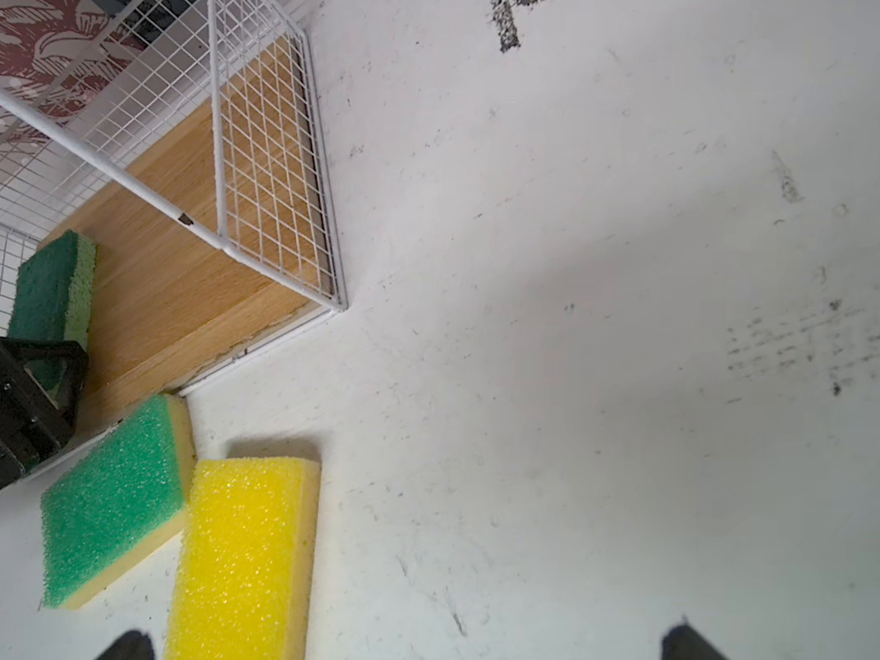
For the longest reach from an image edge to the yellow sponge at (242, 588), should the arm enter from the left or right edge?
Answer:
right
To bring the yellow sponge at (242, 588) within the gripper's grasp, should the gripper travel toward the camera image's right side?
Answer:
no
